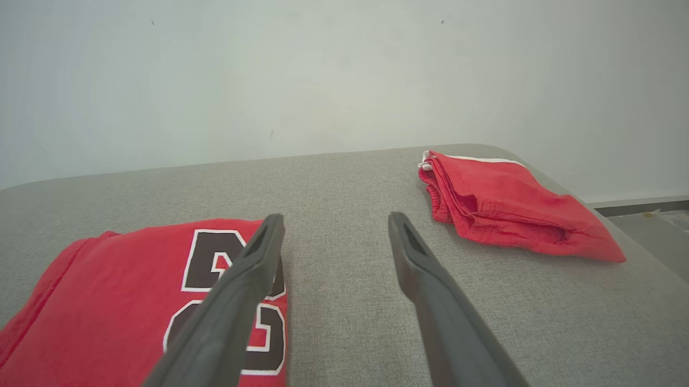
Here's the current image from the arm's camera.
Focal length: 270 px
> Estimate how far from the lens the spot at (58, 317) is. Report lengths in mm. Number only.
177
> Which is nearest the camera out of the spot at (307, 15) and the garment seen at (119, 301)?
garment seen at (119, 301)
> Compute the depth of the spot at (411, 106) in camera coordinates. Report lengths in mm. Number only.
607
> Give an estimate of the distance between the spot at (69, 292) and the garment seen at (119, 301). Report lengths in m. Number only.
0.054
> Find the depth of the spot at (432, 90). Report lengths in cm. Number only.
58.9
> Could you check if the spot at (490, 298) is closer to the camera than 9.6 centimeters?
No.
